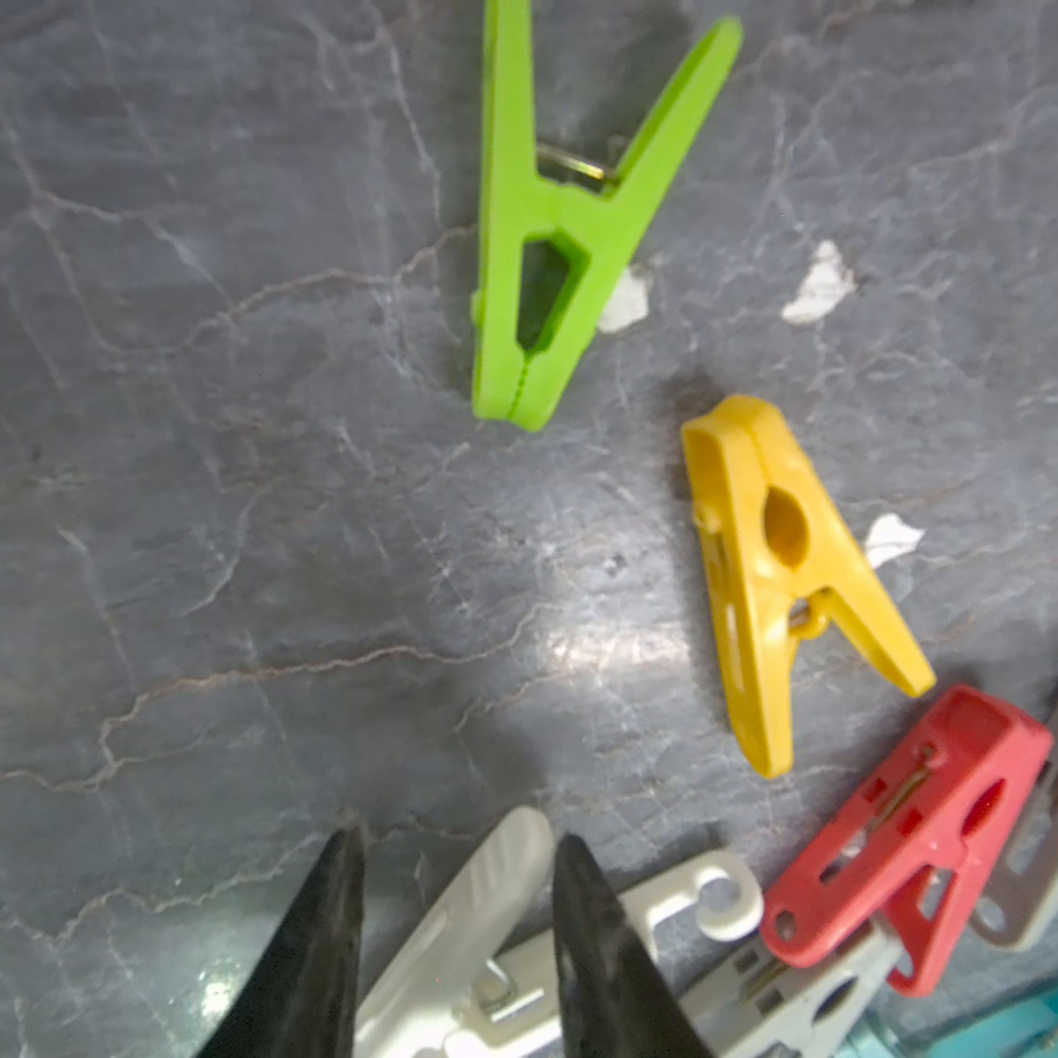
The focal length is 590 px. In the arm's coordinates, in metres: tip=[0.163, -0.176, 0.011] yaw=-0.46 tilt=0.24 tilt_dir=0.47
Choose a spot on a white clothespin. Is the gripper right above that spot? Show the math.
White clothespin: pixel (471, 908)
Where the gripper would land: (447, 829)
Gap right in the image: about 0.003 m
Gap up in the image: about -0.011 m
Image right, in the arm's axes = (cos(yaw), sin(yaw)) = (cos(-0.46), sin(-0.46)) = (0.896, -0.444)
Image up, in the arm's axes = (-sin(yaw), cos(yaw)) = (0.444, 0.896)
Move = gap right * image right + gap up * image up = 0.003 * (0.896, -0.444) + (-0.011) * (0.444, 0.896) = (-0.002, -0.011) m
Target = tip + move = (0.163, -0.176) + (-0.002, -0.011) = (0.161, -0.187) m
Distance to move = sqrt((-0.002)^2 + (-0.011)^2) = 0.011 m
Lined up (within 0.02 m)? 0.011 < 0.02, so yes
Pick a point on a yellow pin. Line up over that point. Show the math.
Yellow pin: pixel (773, 584)
Where the gripper would land: (447, 829)
Gap right in the image: about 0.044 m
Gap up in the image: about 0.043 m
Image right, in the arm's axes = (cos(yaw), sin(yaw)) = (cos(-0.46), sin(-0.46)) = (0.896, -0.444)
Image up, in the arm's axes = (-sin(yaw), cos(yaw)) = (0.444, 0.896)
Move = gap right * image right + gap up * image up = 0.044 * (0.896, -0.444) + 0.043 * (0.444, 0.896) = (0.059, 0.019) m
Target = tip + move = (0.163, -0.176) + (0.059, 0.019) = (0.222, -0.157) m
Distance to move = sqrt(0.059^2 + 0.019^2) = 0.062 m
Lined up already (within 0.02 m)? 0.062 >= 0.02, so no
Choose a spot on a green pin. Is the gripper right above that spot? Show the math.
Green pin: pixel (552, 237)
Where the gripper would land: (447, 829)
Gap right in the image: about 0.012 m
Gap up in the image: about 0.085 m
Image right, in the arm's axes = (cos(yaw), sin(yaw)) = (cos(-0.46), sin(-0.46)) = (0.896, -0.444)
Image up, in the arm's axes = (-sin(yaw), cos(yaw)) = (0.444, 0.896)
Move = gap right * image right + gap up * image up = 0.012 * (0.896, -0.444) + 0.085 * (0.444, 0.896) = (0.048, 0.071) m
Target = tip + move = (0.163, -0.176) + (0.048, 0.071) = (0.211, -0.105) m
Distance to move = sqrt(0.048^2 + 0.071^2) = 0.086 m
Lined up (within 0.02 m)? 0.086 >= 0.02, so no
